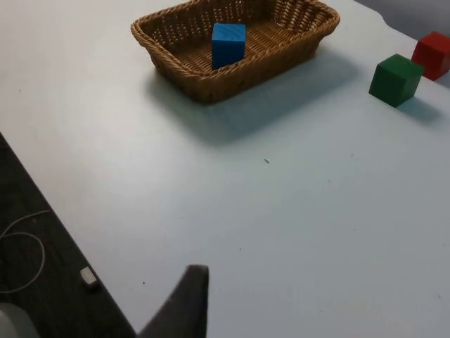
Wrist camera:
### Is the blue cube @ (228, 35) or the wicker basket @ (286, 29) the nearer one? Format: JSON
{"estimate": "blue cube"}

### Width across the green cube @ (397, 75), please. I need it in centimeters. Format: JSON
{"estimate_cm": 7.0}

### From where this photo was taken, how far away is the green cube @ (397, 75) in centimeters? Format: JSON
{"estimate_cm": 61.4}

